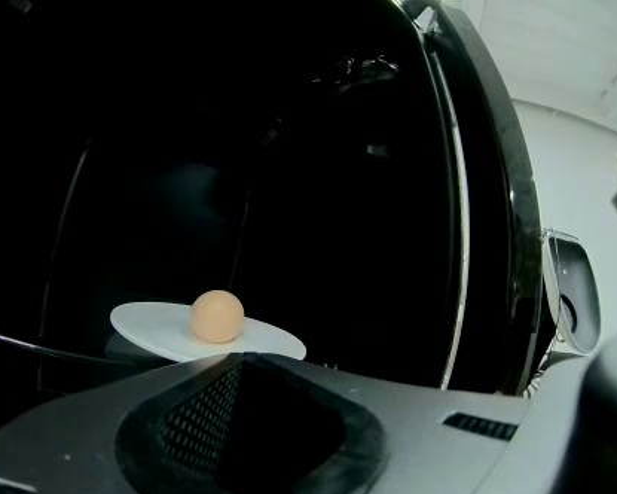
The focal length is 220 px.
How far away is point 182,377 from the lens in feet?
0.225

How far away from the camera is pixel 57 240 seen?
0.580 feet

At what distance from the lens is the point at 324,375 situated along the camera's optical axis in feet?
0.269

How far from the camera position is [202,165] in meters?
0.323

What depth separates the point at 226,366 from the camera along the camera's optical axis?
8.7 centimetres

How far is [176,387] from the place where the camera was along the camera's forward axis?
61 millimetres

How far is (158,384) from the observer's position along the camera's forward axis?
0.196 ft

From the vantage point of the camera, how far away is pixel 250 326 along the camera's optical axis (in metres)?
0.174

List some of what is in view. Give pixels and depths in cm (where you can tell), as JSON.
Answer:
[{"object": "plate", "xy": [146, 320]}, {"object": "bun", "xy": [219, 317], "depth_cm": 13.7}]

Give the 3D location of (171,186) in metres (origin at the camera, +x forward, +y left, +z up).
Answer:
(0.291, 0.203, 0.095)
